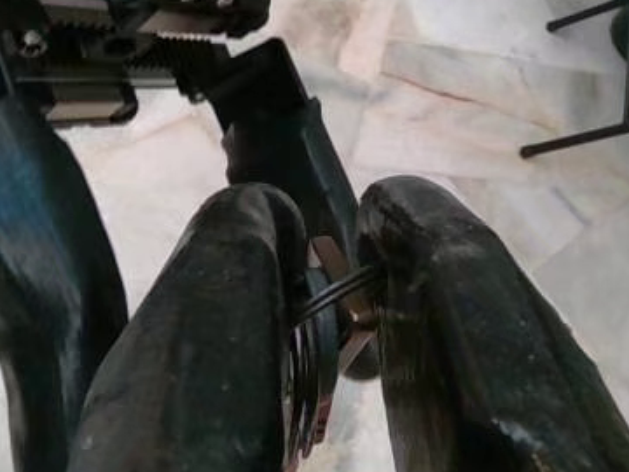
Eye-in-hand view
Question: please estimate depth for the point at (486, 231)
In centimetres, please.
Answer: Looks like 8 cm.

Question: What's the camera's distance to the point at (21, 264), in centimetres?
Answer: Roughly 10 cm.

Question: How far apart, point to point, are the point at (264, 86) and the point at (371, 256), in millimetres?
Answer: Roughly 74 mm in a straight line.

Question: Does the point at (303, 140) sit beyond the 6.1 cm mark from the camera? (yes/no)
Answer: Yes

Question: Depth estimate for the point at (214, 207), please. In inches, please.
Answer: I'd estimate 4 in.

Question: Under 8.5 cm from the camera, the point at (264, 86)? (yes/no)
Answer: No

